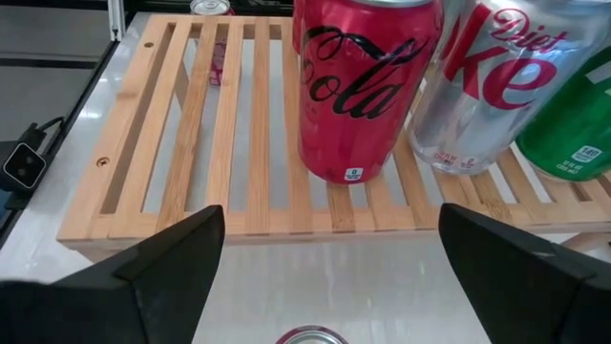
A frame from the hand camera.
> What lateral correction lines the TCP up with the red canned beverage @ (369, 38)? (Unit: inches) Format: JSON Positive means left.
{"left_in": -0.6}
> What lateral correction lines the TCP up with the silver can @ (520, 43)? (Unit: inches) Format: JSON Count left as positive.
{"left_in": -3.5}
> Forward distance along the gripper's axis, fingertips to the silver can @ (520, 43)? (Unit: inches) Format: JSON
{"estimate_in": 2.2}
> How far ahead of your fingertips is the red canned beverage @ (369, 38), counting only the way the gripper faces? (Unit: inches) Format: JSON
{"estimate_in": 1.5}
